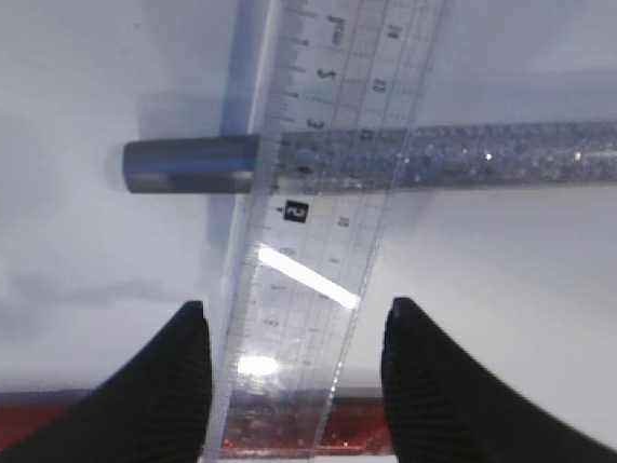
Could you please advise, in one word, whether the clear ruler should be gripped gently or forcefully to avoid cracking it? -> Gently
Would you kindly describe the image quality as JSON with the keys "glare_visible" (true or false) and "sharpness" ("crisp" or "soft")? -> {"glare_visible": true, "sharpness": "soft"}
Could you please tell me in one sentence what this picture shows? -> A clear ruler lies across a grey, glittery rod-like object and a red object on a pale surface, with two dark gripper fingers at the bottom of the view.
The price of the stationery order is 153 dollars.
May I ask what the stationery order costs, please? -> 153 dollars
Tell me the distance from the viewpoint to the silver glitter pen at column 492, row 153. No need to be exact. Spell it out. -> one hundred thirteen millimetres
